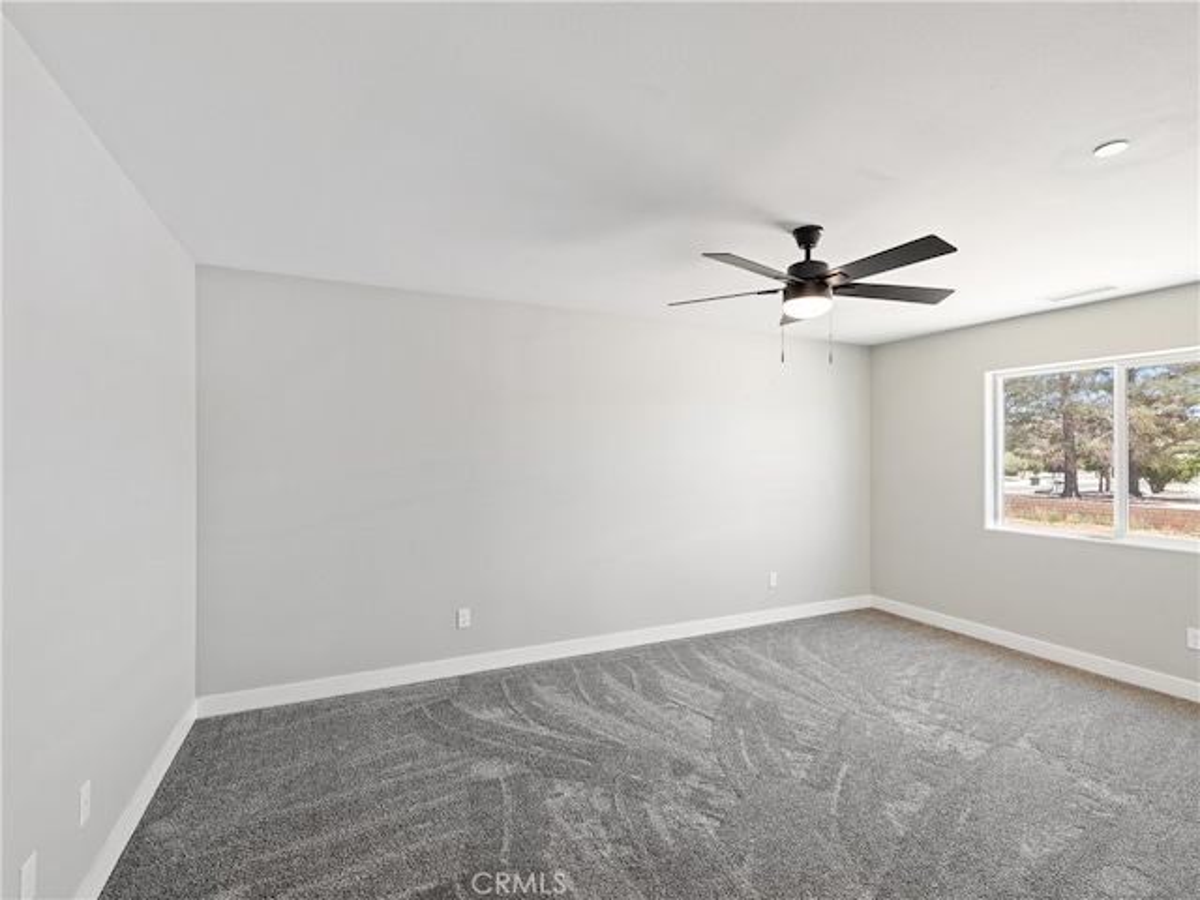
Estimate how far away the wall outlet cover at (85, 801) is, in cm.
182.9
